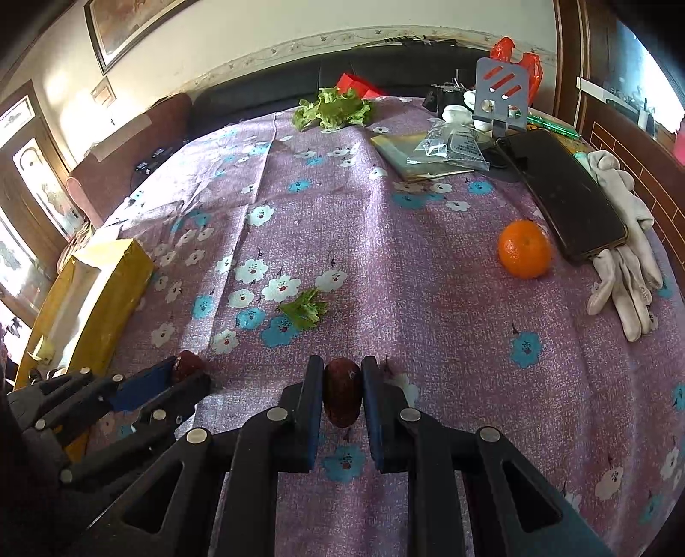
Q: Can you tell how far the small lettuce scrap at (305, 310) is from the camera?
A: 16.1 cm.
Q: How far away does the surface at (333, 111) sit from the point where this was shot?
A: Close to 29.7 cm.
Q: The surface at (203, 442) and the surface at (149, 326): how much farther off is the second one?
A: It's 11.9 cm farther away.
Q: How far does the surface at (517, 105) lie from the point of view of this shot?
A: Roughly 16.2 cm from the viewpoint.
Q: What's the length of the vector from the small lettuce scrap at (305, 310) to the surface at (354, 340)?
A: approx 3.7 cm
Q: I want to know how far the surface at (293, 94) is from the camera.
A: Approximately 101.7 cm.
